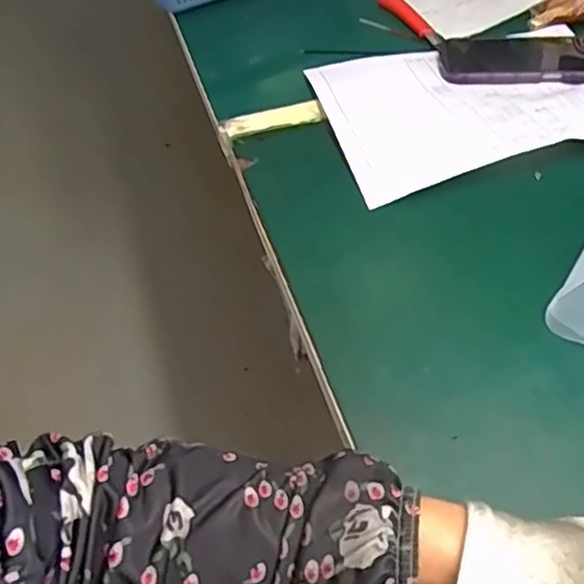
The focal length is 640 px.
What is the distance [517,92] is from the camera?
575mm

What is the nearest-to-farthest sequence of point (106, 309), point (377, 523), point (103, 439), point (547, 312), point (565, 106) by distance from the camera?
point (377, 523) < point (103, 439) < point (547, 312) < point (565, 106) < point (106, 309)

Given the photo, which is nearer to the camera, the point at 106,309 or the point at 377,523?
the point at 377,523

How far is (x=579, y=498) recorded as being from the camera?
1.127ft

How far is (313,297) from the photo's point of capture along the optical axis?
1.506ft

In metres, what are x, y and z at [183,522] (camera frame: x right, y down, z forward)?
(-0.046, 0.099, 0.300)

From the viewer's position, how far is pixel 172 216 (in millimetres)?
2236

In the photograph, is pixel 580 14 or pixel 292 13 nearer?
pixel 580 14

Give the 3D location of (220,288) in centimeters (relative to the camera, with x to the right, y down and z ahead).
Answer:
(-24.6, -1.8, 228.1)

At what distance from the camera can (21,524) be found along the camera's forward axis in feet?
0.896

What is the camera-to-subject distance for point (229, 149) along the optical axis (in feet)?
1.878

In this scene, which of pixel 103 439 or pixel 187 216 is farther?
pixel 187 216

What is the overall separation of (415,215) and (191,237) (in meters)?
1.803

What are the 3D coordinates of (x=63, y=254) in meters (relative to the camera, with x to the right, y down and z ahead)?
(-0.729, -0.128, 2.152)

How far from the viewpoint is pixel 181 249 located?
2.245 meters

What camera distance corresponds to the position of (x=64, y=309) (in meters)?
2.013

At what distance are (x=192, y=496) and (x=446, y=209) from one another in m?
0.289

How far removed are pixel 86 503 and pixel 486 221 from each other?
1.065 feet

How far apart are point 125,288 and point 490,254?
1.809 m

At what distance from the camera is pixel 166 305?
7.376ft

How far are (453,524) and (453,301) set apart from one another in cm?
18.9

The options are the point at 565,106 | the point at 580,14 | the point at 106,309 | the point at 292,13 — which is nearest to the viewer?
the point at 565,106

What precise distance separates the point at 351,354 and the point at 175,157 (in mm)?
1791
